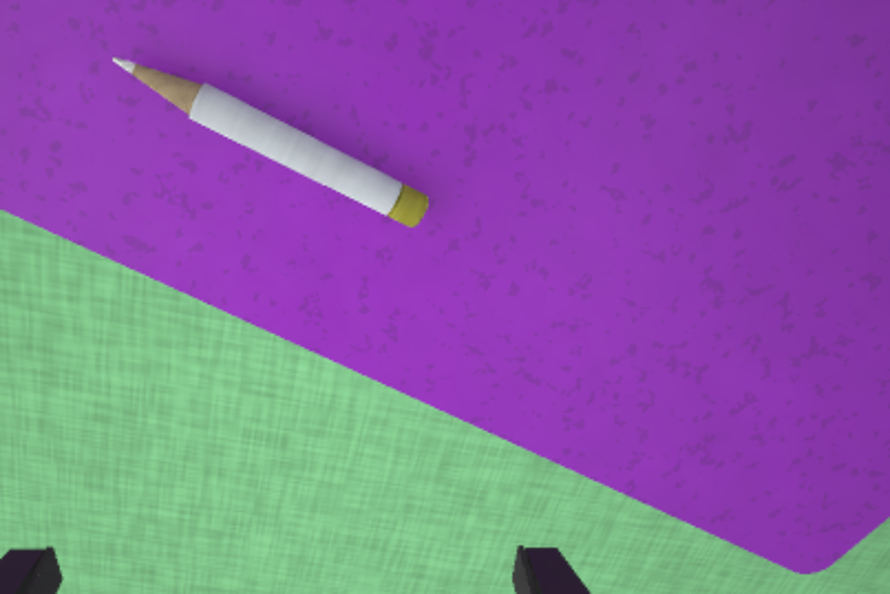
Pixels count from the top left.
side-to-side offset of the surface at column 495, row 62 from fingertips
right by 5 centimeters
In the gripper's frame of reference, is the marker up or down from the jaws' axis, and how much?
up by 4 centimeters
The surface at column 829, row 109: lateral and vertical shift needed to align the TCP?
right by 16 centimeters, then up by 5 centimeters
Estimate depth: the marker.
19 centimeters
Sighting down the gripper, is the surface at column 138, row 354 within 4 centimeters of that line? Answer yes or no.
no
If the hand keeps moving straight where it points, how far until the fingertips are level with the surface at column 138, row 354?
12 centimeters
